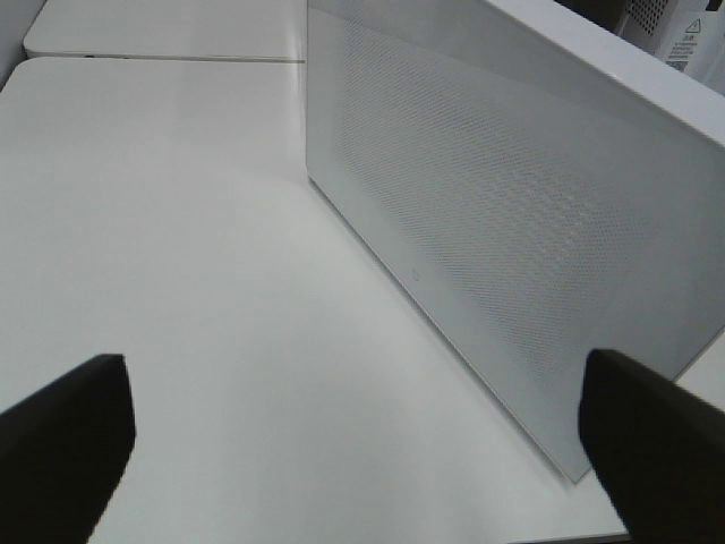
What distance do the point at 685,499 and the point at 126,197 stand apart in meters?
0.502

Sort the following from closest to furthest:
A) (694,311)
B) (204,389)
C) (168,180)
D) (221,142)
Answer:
(694,311) < (204,389) < (168,180) < (221,142)

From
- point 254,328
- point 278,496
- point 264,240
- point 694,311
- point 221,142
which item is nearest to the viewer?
point 694,311

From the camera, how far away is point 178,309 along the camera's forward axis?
16.84 inches

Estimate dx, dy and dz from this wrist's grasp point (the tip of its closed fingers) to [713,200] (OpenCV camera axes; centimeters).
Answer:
(12.8, -4.9, 8.3)

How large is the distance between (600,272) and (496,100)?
0.320 ft

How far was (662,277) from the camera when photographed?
0.234m

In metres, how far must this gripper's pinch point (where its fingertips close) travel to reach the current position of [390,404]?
0.276

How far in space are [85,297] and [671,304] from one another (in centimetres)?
39.2

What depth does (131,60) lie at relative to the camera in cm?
66.2

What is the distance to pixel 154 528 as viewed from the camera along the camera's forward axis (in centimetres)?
32.5

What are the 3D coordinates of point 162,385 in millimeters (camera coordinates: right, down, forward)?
(-135, 95, 385)

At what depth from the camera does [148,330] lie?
414 mm

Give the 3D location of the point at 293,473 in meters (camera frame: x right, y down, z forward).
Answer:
(-0.041, 0.141, 0.350)

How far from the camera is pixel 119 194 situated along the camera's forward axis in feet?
1.671

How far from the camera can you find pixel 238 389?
0.387m

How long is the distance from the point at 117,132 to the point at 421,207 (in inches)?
14.11

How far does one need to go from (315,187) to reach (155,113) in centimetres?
20.4

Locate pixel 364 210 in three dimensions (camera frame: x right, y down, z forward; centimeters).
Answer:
(0.3, -3.0, 45.3)

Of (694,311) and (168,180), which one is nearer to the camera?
(694,311)

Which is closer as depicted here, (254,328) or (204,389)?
(204,389)

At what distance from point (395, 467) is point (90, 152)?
414mm

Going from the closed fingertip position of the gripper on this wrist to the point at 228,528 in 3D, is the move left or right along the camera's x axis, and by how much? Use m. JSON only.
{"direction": "left", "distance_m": 0.076}

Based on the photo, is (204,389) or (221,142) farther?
(221,142)

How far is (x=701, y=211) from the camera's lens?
0.210 metres

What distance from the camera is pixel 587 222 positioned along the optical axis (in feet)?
0.847

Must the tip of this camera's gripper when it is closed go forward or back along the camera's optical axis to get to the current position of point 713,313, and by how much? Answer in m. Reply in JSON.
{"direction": "forward", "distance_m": 0.100}
